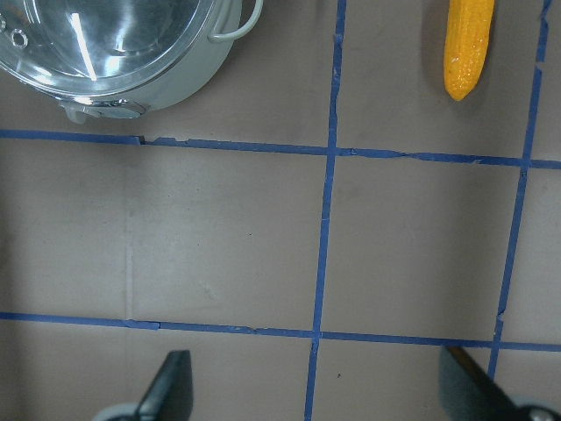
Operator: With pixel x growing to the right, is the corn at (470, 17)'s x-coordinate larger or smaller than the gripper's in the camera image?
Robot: Larger.
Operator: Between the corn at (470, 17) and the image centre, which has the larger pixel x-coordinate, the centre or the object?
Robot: The object.
